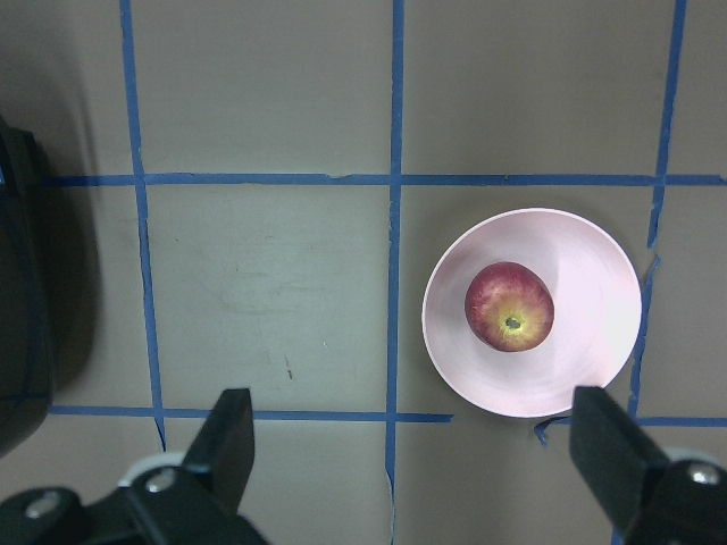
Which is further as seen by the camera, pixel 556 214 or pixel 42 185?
pixel 42 185

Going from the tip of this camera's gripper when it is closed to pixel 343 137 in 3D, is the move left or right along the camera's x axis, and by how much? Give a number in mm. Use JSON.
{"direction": "left", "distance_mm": 38}

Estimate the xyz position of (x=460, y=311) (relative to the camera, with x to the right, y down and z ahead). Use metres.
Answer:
(0.083, 0.039, 0.504)

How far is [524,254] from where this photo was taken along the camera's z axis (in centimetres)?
49.3

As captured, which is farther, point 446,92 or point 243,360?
point 243,360

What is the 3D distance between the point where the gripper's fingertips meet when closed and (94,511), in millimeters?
88

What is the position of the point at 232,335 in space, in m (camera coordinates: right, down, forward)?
(-0.138, 0.064, 0.524)

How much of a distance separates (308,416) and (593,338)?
29.0 centimetres

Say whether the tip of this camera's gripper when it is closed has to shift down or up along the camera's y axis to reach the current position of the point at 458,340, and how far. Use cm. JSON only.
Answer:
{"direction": "down", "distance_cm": 2.8}

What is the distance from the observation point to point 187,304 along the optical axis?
519 millimetres

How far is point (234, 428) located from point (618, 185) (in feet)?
1.49

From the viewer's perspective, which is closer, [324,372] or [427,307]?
[427,307]

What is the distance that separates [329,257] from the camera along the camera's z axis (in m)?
0.51

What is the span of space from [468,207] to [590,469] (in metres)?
0.38

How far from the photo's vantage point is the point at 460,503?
1.819ft

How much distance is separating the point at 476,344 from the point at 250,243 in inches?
9.32

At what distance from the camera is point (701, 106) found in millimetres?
467

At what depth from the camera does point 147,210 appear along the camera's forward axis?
0.50m

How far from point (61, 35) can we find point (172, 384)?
0.34 meters

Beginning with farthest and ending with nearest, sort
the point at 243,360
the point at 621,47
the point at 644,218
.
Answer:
the point at 243,360 > the point at 644,218 > the point at 621,47

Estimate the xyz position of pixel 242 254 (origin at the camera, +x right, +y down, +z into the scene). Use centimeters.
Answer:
(-12.4, -1.5, 50.7)

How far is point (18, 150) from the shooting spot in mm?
450

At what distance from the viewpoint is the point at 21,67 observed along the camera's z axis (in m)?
0.48

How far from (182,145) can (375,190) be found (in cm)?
18.2

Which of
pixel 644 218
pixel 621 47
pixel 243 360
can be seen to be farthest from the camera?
pixel 243 360

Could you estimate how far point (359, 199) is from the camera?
49.3cm

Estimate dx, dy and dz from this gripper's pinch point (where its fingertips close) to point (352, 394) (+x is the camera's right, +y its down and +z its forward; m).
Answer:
(-0.031, 0.086, 0.374)
